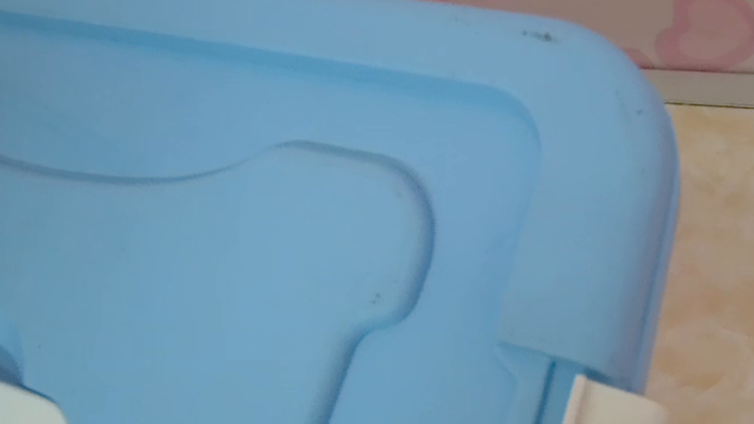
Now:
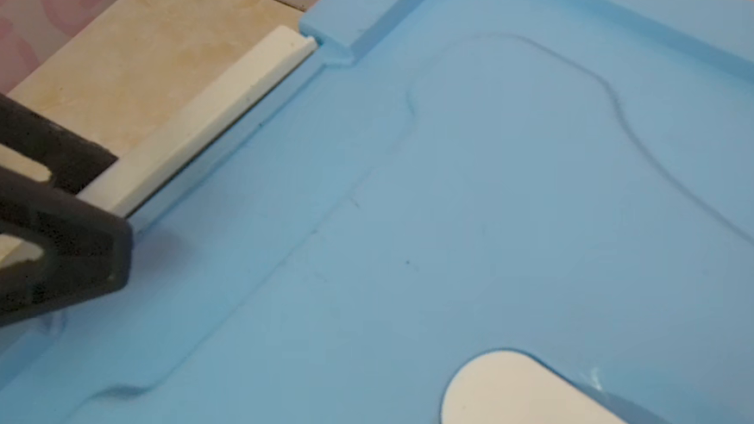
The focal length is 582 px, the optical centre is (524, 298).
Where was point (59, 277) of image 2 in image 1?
moved
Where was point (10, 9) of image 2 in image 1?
out of view
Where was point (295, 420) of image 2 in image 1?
out of view
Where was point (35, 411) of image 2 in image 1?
out of view
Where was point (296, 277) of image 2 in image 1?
out of view
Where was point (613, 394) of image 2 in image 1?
out of view
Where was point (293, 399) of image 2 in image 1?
out of view
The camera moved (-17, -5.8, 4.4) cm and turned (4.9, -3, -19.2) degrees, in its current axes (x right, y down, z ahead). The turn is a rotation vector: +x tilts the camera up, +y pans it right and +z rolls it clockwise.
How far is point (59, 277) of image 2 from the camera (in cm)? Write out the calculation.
In image 1: it moved, so can't triangulate
Depth by eye ≈ 12.0 cm
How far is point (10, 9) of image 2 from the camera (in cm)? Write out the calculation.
In image 1: out of view, so can't triangulate
Depth by eye ≈ 49.7 cm
